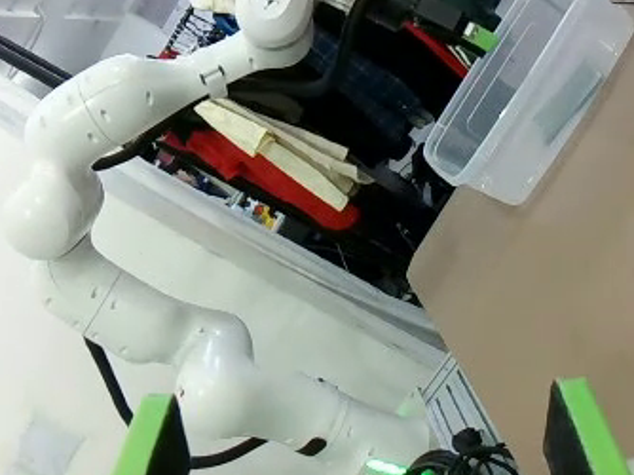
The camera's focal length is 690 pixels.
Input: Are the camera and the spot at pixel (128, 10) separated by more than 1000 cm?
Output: no
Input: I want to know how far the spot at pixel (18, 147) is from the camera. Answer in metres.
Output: 1.854 m
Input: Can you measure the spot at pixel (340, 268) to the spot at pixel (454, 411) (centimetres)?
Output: 150.2 cm
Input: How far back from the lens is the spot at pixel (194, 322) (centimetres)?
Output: 96.5 cm
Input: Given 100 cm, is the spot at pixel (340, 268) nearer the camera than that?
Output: no
